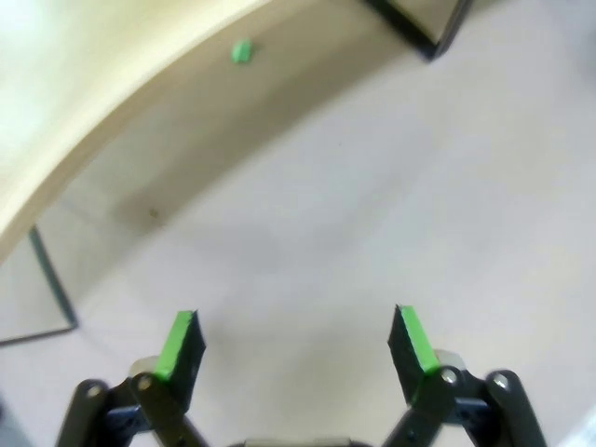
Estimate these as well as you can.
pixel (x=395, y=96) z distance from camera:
0.256 m
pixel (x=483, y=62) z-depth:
0.254 m
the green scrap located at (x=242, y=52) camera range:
0.265 m
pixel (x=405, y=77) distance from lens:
0.257 m
